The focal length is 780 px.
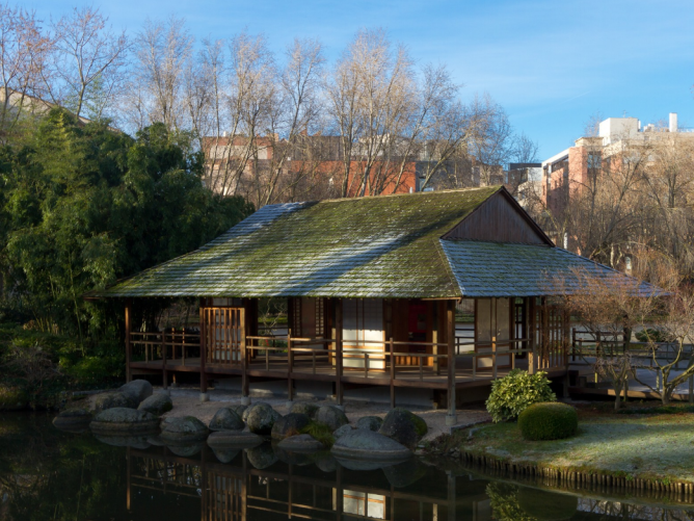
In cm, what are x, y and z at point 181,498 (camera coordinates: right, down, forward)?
(-286, 412, 1364)

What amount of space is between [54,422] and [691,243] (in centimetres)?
2491

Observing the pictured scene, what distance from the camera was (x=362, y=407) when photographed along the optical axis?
18.8 m

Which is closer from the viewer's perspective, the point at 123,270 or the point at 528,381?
the point at 528,381

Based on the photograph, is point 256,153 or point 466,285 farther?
point 256,153

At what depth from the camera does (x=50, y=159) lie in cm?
2485

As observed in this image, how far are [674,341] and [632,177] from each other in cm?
2133

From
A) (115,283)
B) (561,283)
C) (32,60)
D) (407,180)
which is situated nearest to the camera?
(561,283)

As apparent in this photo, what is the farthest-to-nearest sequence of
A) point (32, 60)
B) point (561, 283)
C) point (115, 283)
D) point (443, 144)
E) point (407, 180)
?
1. point (407, 180)
2. point (443, 144)
3. point (32, 60)
4. point (115, 283)
5. point (561, 283)

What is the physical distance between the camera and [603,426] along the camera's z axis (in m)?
15.2

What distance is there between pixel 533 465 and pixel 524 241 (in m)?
8.95

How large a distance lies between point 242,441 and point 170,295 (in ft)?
16.4

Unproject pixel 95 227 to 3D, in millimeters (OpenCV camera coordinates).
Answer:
(-7485, -987, 23725)

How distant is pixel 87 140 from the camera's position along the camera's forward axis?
971 inches

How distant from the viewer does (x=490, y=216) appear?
67.2 ft

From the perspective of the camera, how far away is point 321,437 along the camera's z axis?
55.3ft

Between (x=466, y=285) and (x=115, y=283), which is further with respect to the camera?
(x=115, y=283)

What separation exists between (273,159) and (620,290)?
29.9 m

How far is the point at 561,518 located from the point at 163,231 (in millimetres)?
17004

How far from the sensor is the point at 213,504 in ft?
43.2

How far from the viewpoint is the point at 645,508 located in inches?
463

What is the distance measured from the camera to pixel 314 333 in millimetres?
22748

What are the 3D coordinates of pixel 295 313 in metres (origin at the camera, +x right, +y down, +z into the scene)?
(-1.50, 1.56, 22.92)
